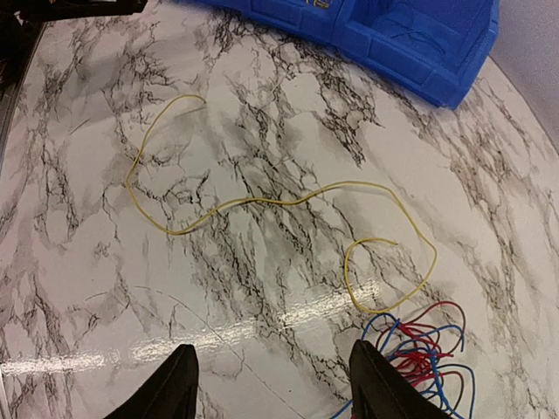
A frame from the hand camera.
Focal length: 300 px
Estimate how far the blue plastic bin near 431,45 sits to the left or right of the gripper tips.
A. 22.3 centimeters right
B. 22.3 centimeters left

A

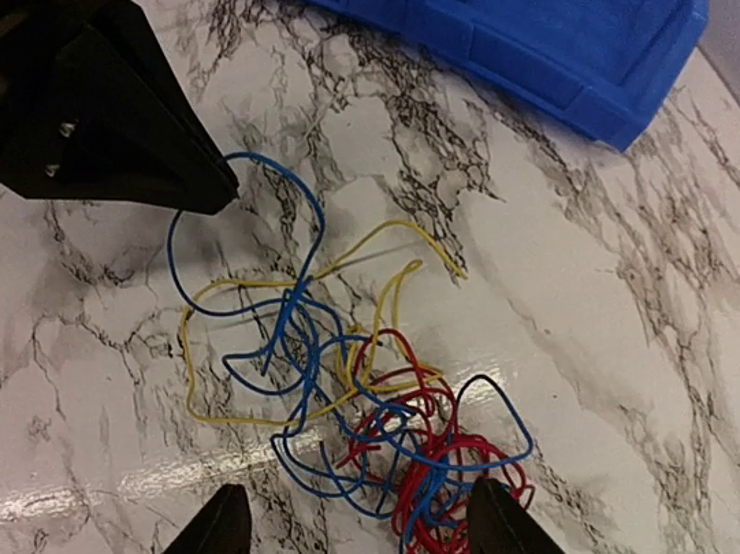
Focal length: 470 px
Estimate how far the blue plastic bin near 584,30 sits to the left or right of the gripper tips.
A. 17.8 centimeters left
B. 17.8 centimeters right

B

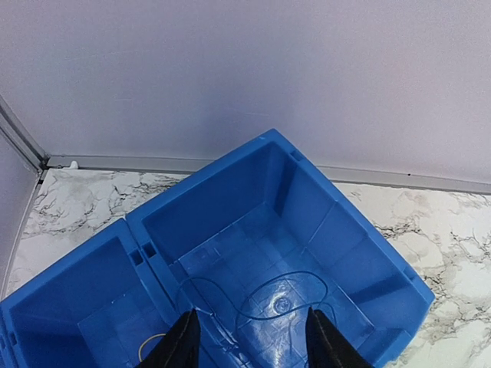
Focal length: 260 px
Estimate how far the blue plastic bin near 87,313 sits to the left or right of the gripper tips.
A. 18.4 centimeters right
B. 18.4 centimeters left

B

